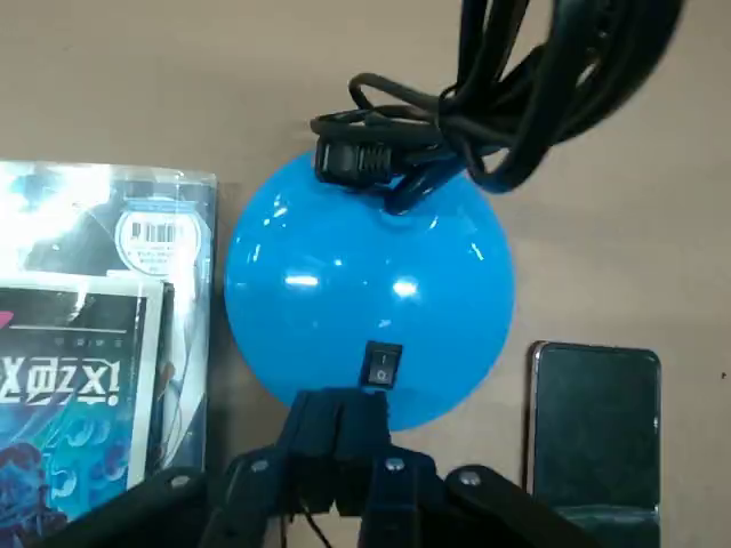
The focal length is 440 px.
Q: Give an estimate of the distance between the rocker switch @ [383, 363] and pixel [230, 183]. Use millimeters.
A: around 110 millimetres
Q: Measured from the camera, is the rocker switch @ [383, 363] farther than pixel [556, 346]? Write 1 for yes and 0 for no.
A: 0
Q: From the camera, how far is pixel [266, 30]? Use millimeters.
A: around 217 millimetres
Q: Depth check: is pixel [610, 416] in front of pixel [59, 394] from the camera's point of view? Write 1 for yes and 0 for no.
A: 0
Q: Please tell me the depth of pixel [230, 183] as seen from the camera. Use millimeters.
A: around 208 millimetres
